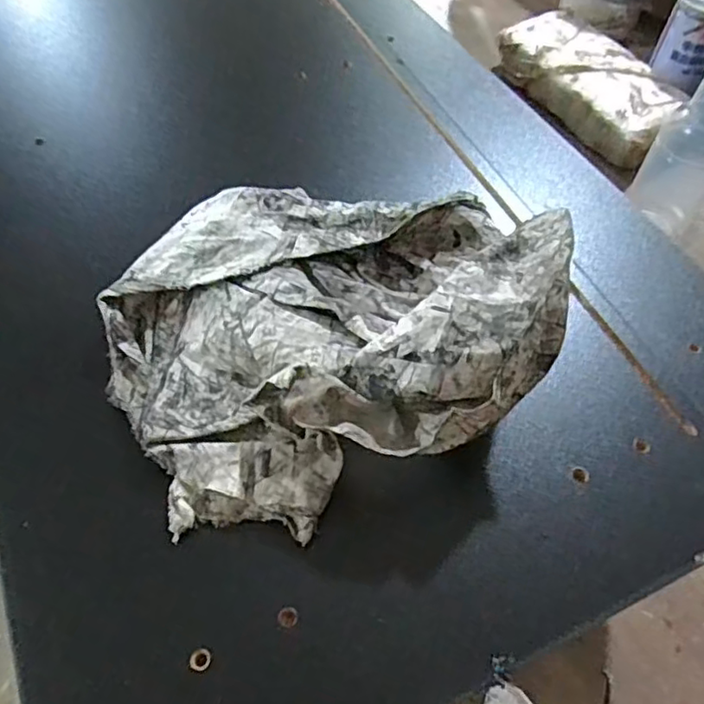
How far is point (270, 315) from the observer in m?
0.264

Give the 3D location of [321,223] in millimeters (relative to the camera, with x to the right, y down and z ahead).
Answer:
(-15, -62, 305)

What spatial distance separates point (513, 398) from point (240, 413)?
106 mm

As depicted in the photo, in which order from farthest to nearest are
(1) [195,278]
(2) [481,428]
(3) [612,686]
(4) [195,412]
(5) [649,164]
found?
(5) [649,164]
(3) [612,686]
(1) [195,278]
(4) [195,412]
(2) [481,428]

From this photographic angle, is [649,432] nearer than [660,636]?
Yes

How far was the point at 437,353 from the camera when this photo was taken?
0.763 feet

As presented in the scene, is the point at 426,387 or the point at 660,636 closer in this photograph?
the point at 426,387

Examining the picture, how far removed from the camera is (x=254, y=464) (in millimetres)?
244

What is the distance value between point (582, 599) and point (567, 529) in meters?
0.025

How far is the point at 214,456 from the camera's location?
9.57 inches

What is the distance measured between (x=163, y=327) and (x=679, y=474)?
226 millimetres

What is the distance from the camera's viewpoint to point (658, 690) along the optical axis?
422 millimetres

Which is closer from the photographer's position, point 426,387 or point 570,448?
point 426,387

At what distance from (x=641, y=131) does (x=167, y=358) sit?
0.604m

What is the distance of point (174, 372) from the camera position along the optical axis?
26.6 cm

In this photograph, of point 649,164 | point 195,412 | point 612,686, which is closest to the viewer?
point 195,412

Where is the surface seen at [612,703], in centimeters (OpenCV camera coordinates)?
(17.1, 23.0, 41.5)

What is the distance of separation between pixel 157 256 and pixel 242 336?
67 mm

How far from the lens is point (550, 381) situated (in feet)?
0.904

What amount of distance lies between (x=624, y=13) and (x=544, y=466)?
0.785 metres

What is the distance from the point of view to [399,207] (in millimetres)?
306

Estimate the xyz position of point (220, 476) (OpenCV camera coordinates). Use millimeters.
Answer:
(-50, 48, 241)

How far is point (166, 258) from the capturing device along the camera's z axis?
29.1cm
